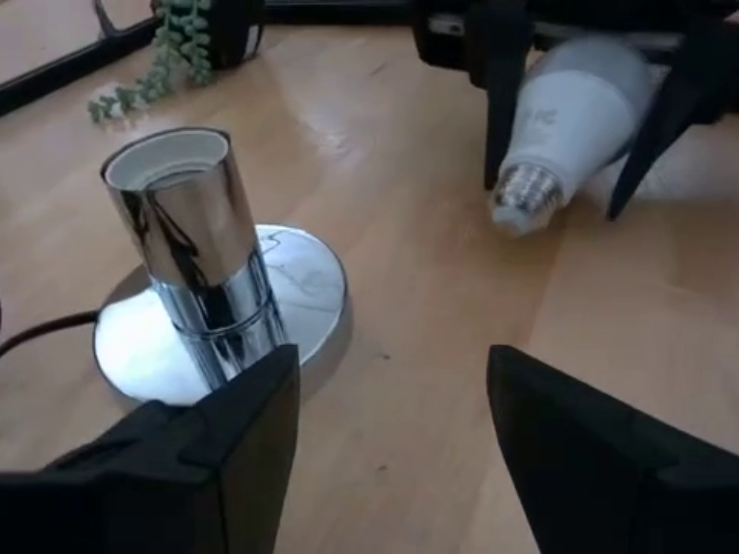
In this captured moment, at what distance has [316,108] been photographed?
361 millimetres

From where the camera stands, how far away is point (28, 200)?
0.991 ft

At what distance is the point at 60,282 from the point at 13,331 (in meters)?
0.03

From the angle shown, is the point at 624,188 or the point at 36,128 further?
the point at 36,128

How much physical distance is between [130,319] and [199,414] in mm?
141

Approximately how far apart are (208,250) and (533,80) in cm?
15.5

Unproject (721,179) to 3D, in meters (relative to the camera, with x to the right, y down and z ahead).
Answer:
(0.171, -0.047, 0.249)

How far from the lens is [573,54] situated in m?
0.21

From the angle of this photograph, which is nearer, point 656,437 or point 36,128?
point 656,437

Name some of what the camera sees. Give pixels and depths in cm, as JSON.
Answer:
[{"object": "upright socket", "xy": [191, 251], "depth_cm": 14.6}]

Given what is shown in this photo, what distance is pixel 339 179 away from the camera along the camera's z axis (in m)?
0.28

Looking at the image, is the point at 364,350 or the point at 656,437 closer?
the point at 656,437

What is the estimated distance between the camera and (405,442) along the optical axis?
0.518 ft

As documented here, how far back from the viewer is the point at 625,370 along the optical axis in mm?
172

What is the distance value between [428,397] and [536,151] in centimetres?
10.4

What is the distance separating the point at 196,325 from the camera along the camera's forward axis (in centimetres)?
16.5

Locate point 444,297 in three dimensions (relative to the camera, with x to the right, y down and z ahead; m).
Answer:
(0.030, 0.008, 0.205)

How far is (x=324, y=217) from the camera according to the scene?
10.09 inches
